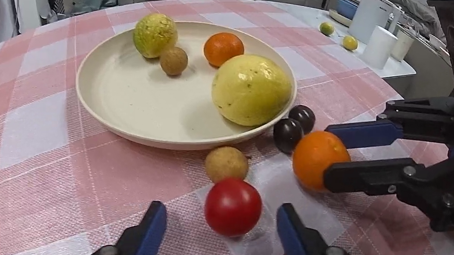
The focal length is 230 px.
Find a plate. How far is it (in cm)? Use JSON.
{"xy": [127, 92], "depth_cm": 22.1}
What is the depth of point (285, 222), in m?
0.103
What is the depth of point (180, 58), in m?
0.233
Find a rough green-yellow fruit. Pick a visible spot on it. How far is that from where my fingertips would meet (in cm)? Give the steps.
Where the fingertips would meet: at (219, 208), depth ≈ 13.1 cm
Rough green-yellow fruit: at (250, 89), depth ≈ 16.8 cm
Ahead = object depth - fingertip depth = 16.8 - 13.1 = 3.7 cm
Right of the fingertips ≈ 2.3 cm
Down from the fingertips ≈ -7.8 cm
Total distance = √(ahead² + right² + down²) = √(3.7² + 2.3² + (-7.8)²) = 8.9 cm
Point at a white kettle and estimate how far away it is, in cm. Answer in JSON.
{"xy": [374, 11], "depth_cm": 74.4}
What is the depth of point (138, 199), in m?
0.155
